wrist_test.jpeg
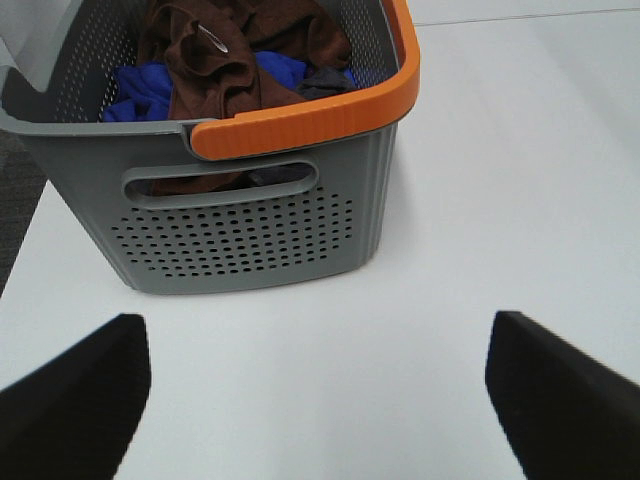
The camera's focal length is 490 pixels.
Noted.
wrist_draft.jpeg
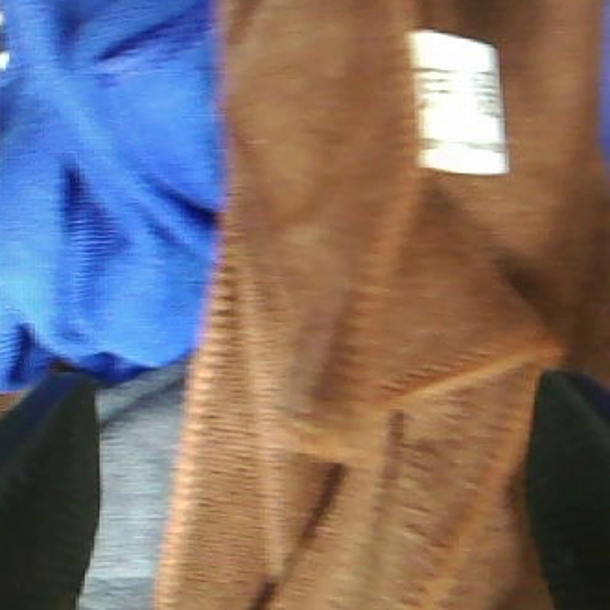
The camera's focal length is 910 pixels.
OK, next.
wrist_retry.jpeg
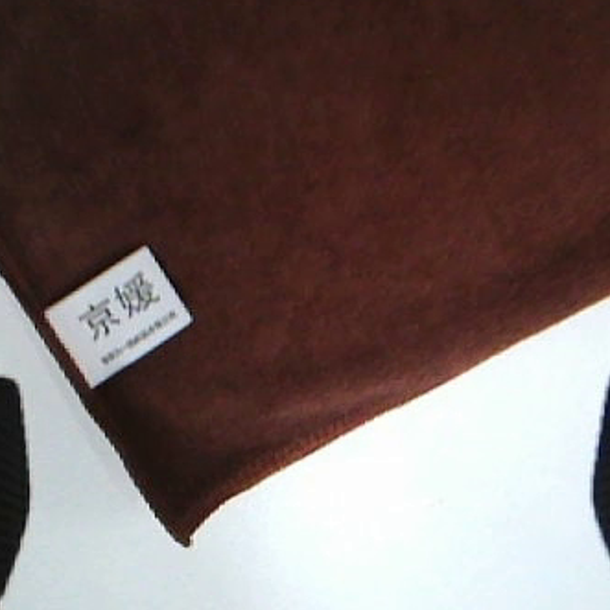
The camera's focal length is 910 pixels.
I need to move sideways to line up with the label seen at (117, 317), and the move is 5.6 cm left.
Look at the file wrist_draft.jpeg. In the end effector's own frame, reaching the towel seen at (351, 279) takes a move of 0.7 cm right, 0.7 cm up and 3.5 cm forward.
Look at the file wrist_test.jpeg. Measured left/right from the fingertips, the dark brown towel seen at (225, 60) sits 7.8 cm left.
